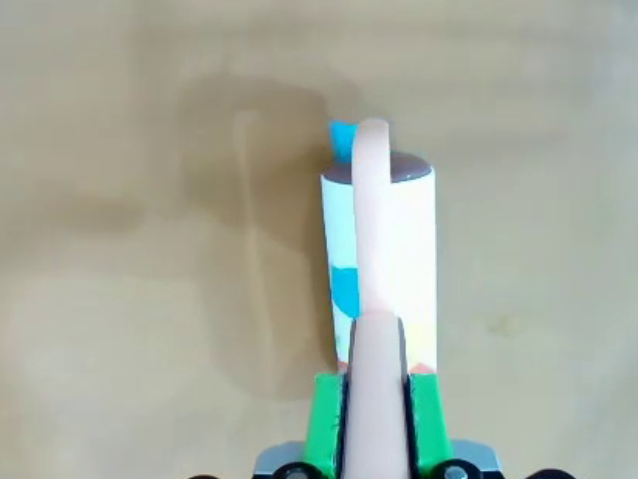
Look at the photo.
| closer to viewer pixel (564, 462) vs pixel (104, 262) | Pixel (104, 262). |
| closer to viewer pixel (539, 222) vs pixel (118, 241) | Pixel (118, 241). |
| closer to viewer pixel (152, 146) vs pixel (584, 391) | Pixel (152, 146). |
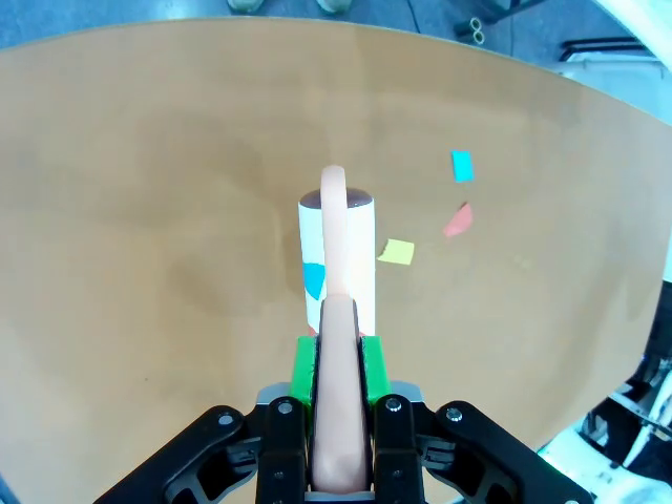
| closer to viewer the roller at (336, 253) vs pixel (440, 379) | The roller at (336, 253). |
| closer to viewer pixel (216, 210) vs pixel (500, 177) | Pixel (216, 210). |
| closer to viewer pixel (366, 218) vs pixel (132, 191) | Pixel (366, 218). |
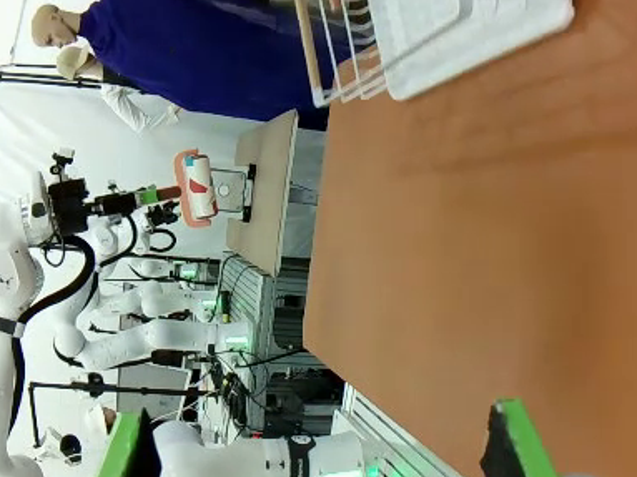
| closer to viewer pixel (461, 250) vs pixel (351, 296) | Pixel (461, 250). |
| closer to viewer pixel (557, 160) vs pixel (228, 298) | Pixel (557, 160). |
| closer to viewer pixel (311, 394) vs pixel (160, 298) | Pixel (311, 394). |
